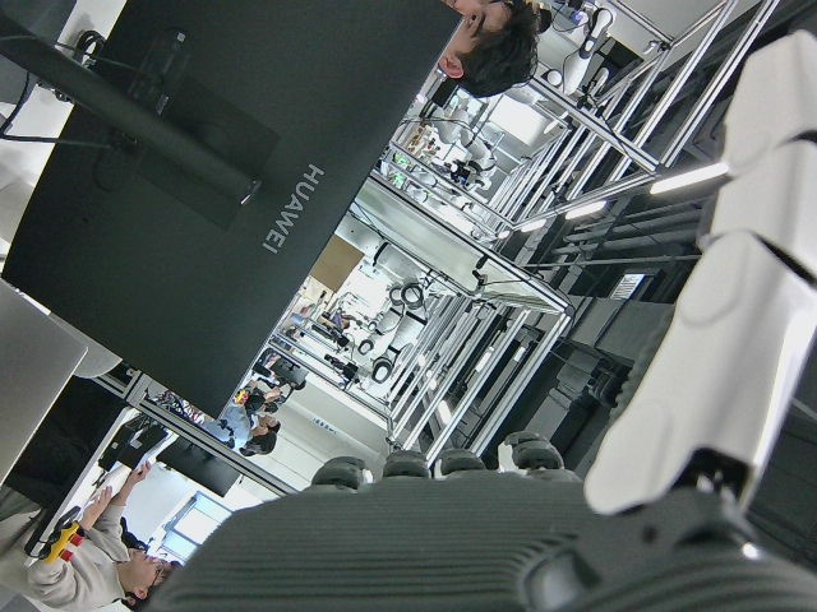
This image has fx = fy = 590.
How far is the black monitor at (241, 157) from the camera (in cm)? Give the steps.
Actual span ≈ 30.9 cm
Edges: (101, 73), (341, 217)
Span in the image = √((341 - 101)² + (217 - 73)²) = 280 px
Distance from the camera = focal length × actual span / span in the image = 590 × 30.9 / 280 = 65.1 cm
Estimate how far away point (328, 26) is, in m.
0.619
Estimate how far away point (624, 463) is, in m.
0.101
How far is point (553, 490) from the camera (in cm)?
12.8
